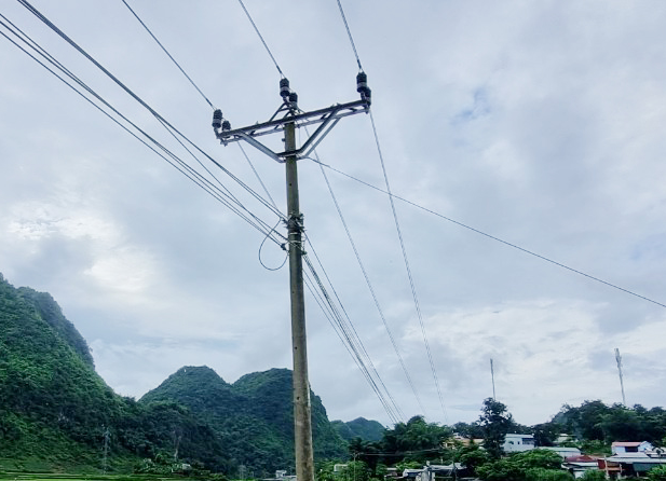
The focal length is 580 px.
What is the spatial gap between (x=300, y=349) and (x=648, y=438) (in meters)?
90.7

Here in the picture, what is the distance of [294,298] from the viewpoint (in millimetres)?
8853

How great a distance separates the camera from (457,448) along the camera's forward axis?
73087 millimetres

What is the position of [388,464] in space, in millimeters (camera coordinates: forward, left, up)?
(76272, -6569, -30074)

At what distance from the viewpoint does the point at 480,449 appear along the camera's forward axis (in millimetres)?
66028

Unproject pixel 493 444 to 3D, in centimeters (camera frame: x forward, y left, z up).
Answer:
(7901, -2029, -2761)

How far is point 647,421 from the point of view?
282ft

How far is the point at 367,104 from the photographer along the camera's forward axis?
941 cm

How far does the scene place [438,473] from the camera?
2633 inches

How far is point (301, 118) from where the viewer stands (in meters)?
9.57

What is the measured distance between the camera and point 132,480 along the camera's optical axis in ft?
232

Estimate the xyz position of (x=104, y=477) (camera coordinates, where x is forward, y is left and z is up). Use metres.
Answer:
(70.67, 31.07, -32.09)

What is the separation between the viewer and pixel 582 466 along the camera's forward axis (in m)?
67.2
